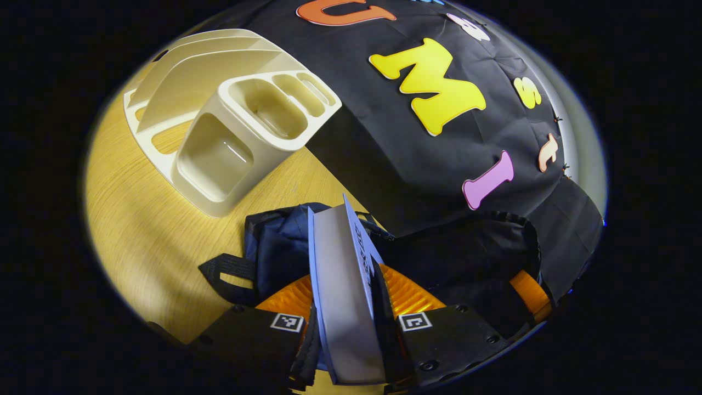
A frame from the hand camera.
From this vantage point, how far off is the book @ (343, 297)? The picture puts the book @ (343, 297) at a depth of 9.2 centimetres.
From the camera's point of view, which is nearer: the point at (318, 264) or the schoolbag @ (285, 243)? Of the point at (318, 264) and the schoolbag @ (285, 243), the camera is closer to the point at (318, 264).
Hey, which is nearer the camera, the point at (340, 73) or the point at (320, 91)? Looking at the point at (340, 73) and the point at (320, 91), what sits nearer the lens is the point at (320, 91).
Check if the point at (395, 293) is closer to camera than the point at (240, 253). Yep.
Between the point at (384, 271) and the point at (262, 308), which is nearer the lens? Of the point at (262, 308) and the point at (384, 271), nearest the camera position is the point at (262, 308).
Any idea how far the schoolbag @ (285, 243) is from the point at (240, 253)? The schoolbag @ (285, 243) and the point at (240, 253) are 5.6 centimetres apart.
